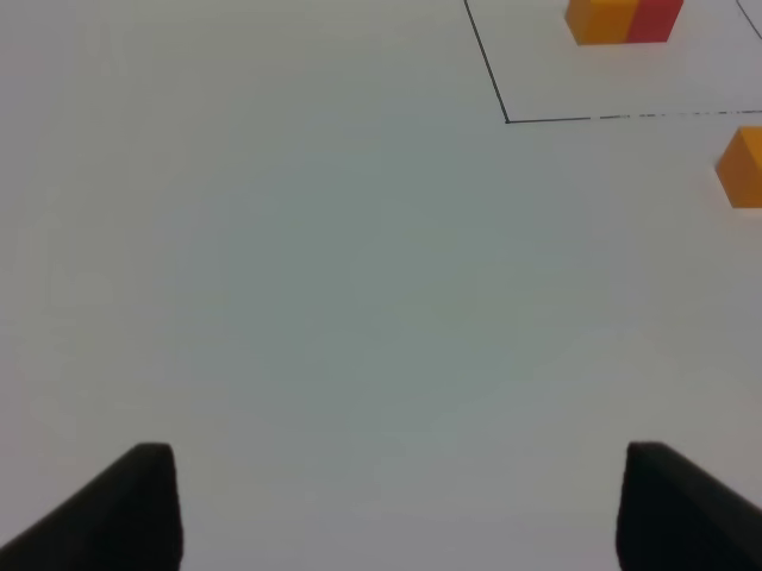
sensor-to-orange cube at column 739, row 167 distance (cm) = 48.1
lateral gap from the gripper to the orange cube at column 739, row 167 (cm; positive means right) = +23.1
